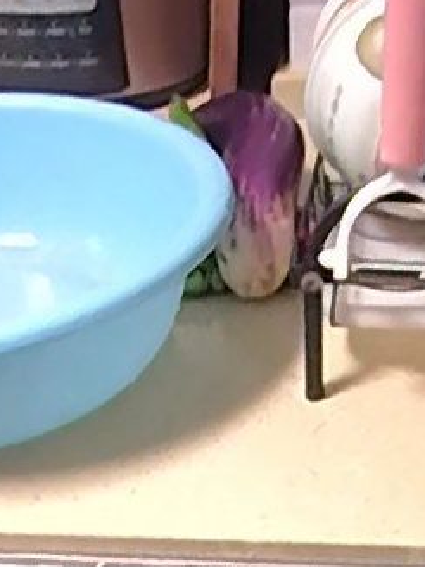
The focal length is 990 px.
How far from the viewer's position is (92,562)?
1.630 ft

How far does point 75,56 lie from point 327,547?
63.8cm

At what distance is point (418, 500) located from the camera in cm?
49.8

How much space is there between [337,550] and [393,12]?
25.4cm

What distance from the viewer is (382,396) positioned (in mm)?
585

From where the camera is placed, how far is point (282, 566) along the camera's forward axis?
0.48m

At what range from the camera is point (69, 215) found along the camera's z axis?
71.3 centimetres

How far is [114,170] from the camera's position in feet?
2.25

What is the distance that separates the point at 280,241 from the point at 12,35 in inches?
17.04

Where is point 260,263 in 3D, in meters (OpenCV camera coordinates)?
(0.032, -0.013, 0.661)

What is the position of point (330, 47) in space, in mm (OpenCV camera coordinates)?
(74, -145, 633)

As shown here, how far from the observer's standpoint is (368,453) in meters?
0.54

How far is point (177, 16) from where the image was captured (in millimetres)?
1083

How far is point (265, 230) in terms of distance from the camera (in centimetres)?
66.5

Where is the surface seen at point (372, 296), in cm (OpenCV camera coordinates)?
(9.9, 0.8, 60.7)
